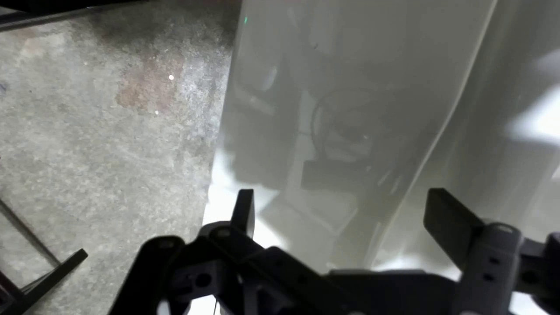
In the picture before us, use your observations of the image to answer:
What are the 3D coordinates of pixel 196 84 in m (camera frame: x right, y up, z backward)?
(-0.282, 0.246, -1.047)

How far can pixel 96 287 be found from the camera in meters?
1.202

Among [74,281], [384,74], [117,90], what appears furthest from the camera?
[74,281]

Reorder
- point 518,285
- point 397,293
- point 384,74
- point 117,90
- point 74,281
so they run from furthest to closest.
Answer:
point 74,281
point 117,90
point 384,74
point 518,285
point 397,293

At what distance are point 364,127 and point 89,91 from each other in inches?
42.21

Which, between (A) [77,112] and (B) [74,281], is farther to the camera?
(B) [74,281]

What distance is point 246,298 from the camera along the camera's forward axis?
3.86 inches

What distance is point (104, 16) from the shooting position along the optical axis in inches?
37.58

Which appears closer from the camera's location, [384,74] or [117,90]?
[384,74]

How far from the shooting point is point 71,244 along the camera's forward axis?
1.144m

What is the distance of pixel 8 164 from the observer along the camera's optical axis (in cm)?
104.1

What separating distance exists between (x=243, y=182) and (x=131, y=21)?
38.44 inches

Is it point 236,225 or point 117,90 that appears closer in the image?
point 236,225

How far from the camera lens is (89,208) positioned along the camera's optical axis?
3.656ft

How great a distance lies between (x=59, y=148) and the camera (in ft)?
3.433

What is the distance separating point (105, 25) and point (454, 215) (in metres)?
1.109

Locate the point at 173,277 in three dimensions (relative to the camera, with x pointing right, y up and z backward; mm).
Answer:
(-33, -35, -96)

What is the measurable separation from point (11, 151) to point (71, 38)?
0.416 metres

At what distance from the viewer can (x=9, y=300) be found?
2.892ft

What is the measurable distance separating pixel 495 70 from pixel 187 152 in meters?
1.041

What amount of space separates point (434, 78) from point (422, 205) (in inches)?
2.77

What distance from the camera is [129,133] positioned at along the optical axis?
1.061 meters

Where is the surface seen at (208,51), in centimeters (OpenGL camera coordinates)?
(-23.6, 34.7, -102.4)
